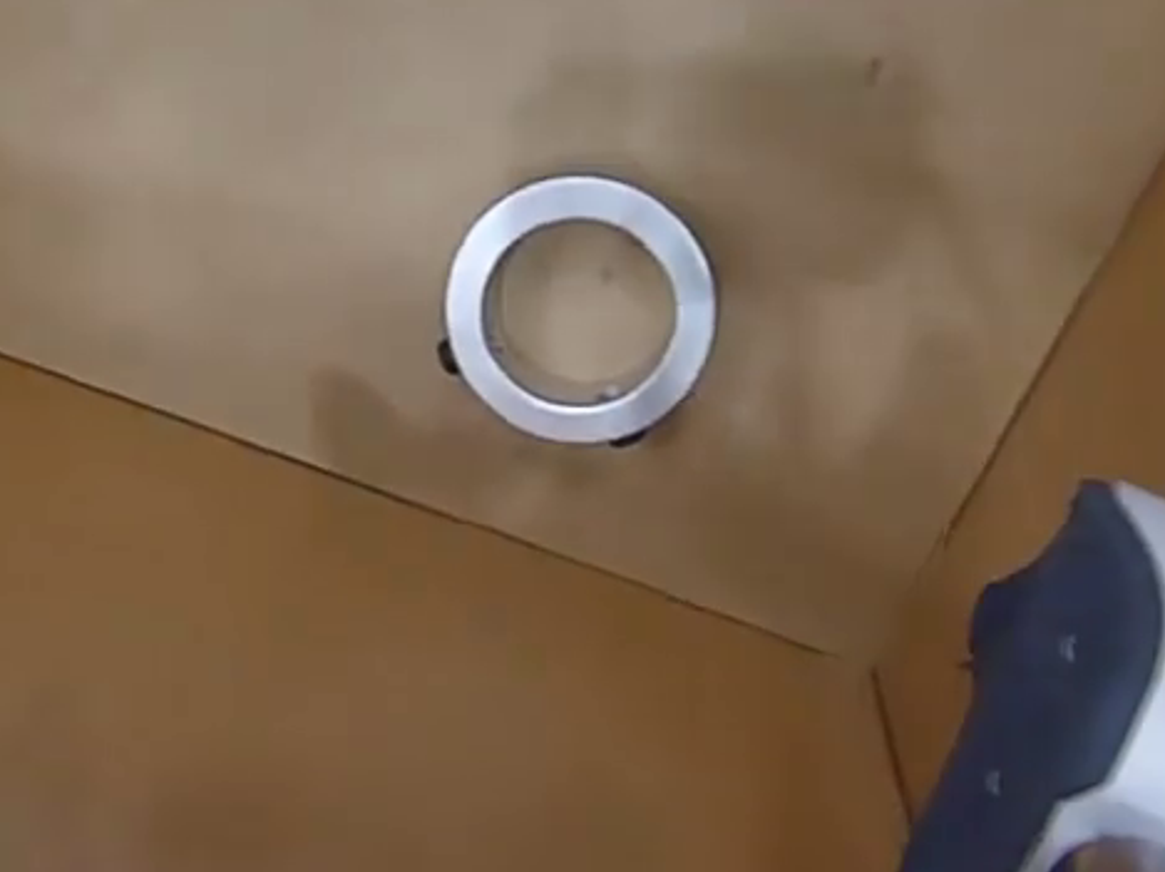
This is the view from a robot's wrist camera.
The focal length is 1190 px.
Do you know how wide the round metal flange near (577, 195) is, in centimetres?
5.0

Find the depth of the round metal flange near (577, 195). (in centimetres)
21.0

